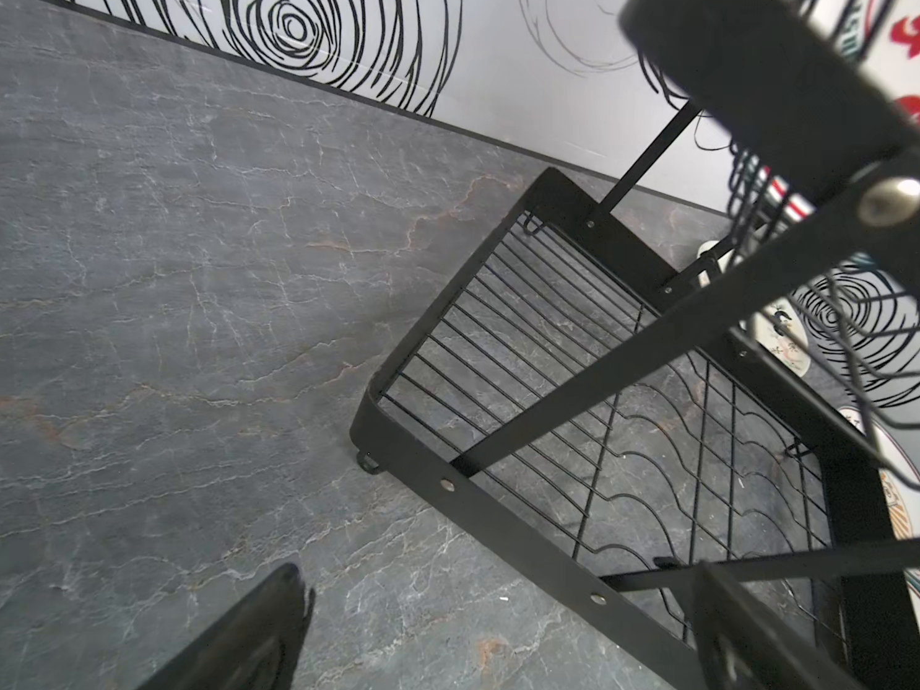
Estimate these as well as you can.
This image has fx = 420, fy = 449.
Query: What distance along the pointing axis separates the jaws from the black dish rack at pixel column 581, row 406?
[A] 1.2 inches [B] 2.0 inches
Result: [B]
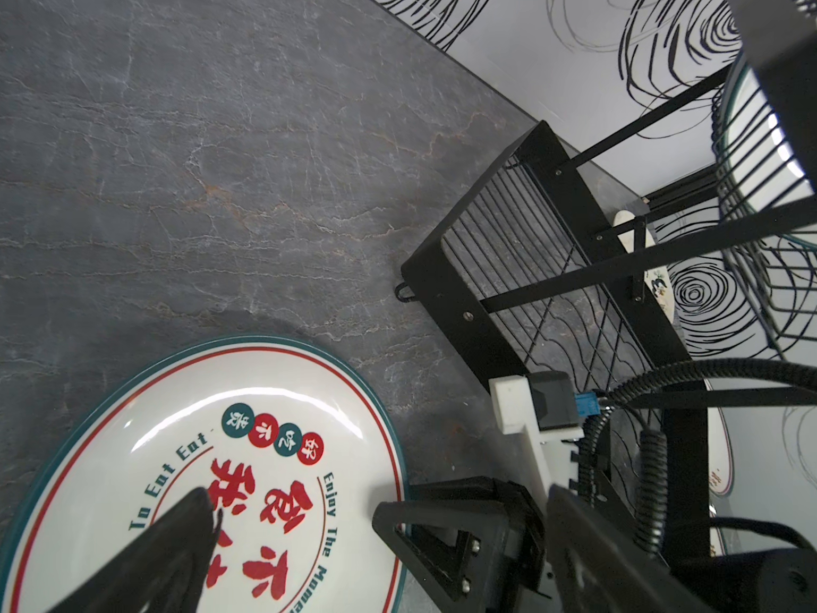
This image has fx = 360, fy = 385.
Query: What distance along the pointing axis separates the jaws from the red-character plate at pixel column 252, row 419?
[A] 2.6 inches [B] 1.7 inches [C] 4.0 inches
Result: [C]
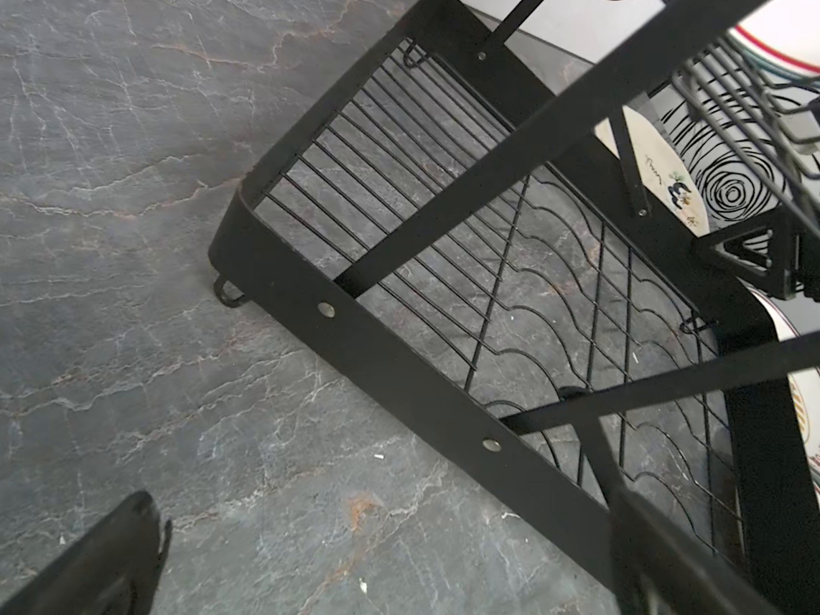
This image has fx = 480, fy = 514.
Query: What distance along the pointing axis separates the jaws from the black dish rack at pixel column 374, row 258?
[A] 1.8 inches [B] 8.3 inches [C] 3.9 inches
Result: [C]
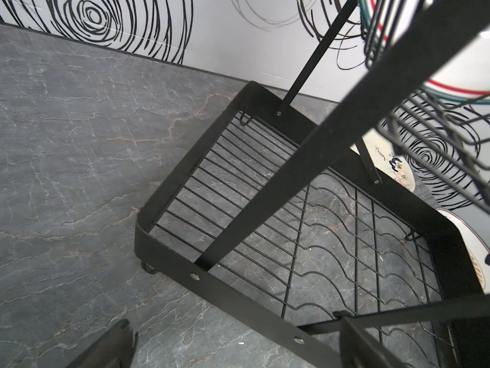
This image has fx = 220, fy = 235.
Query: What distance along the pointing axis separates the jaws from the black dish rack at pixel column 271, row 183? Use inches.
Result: 0.8 inches.
